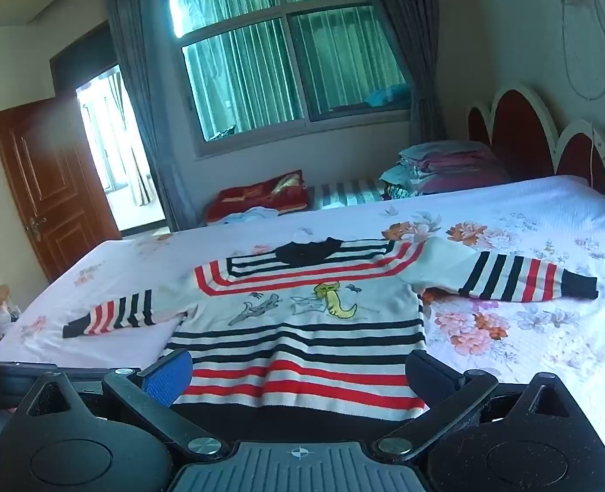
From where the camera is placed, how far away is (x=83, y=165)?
8.036 ft

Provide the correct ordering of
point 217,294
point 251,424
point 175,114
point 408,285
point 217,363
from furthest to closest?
1. point 175,114
2. point 217,294
3. point 408,285
4. point 217,363
5. point 251,424

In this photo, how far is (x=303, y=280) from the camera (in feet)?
2.13

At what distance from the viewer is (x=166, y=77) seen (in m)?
2.05

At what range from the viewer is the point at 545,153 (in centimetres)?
112.6

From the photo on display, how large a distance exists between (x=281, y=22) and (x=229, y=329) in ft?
7.38

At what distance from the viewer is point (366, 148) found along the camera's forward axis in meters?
2.19

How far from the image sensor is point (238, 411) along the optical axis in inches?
14.80

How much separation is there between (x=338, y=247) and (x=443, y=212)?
0.31 m

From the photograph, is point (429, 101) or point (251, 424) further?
point (429, 101)

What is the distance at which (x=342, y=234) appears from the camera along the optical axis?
0.81m

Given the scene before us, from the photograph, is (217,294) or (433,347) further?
(217,294)

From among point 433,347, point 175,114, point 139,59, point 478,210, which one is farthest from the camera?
point 175,114

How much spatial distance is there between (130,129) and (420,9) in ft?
12.10

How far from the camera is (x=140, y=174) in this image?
3.93 metres

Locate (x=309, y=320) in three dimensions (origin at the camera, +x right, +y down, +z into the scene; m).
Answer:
(0.011, 0.123, 0.527)

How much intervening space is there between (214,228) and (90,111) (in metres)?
4.27

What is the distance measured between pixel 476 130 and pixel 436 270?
70.82 inches

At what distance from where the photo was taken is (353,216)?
2.924ft

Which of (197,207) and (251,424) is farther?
(197,207)

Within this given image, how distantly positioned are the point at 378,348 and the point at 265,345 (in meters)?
0.17

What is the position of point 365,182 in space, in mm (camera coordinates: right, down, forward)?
(426, -435, 2156)

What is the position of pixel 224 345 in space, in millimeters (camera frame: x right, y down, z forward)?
(-130, 163, 507)
